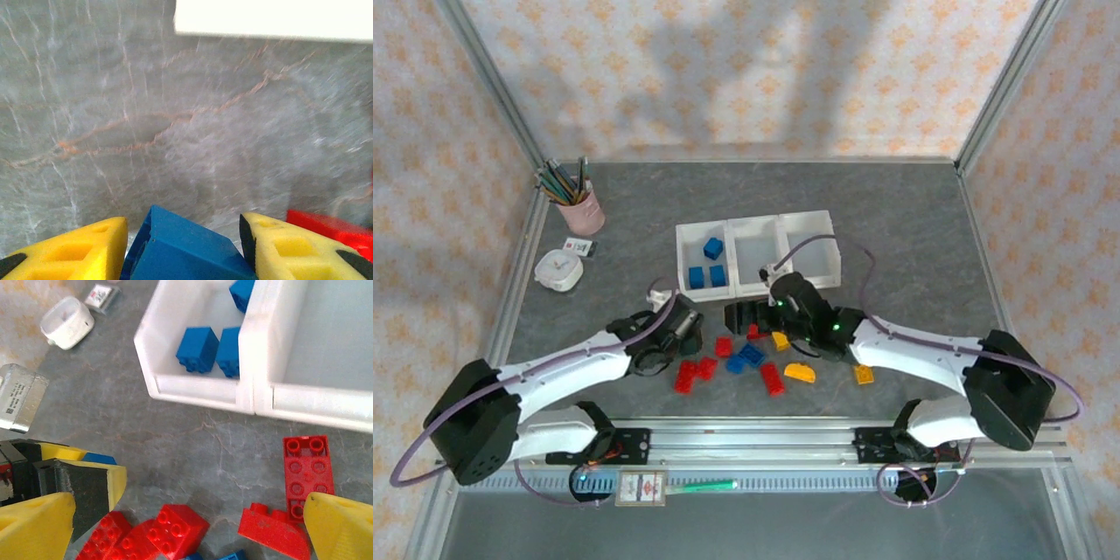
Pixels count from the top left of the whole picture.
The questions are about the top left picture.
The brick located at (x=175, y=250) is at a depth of 78 millimetres.
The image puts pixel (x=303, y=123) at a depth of 145 millimetres.
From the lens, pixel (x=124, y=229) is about 84 millimetres away.
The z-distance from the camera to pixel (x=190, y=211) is 131 millimetres.
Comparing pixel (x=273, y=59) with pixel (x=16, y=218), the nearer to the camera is pixel (x=16, y=218).
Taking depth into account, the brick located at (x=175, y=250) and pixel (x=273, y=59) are 125 millimetres apart.
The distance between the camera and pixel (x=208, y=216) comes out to 133 millimetres.
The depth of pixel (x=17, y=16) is 119 millimetres.
